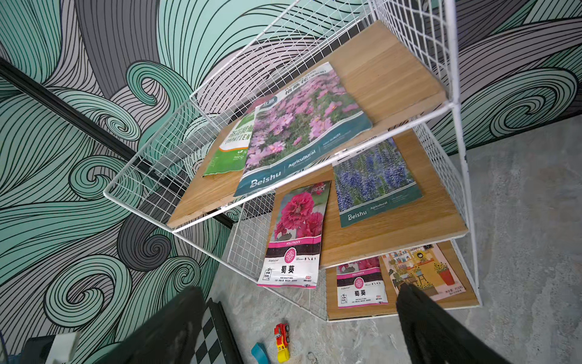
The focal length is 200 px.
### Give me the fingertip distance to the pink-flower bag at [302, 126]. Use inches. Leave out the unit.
5.0

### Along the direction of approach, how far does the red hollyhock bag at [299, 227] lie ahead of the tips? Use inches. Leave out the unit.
8.1

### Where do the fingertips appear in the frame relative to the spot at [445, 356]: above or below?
above

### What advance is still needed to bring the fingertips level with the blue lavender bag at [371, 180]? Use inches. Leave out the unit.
8.3

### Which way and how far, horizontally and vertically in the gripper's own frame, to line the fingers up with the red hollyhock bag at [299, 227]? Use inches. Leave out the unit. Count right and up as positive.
[0.2, -5.0]

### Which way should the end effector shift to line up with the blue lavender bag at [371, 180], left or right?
right

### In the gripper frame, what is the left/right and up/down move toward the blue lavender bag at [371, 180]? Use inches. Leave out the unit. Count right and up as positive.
[4.4, -1.9]

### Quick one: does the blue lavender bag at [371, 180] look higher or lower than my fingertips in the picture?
higher

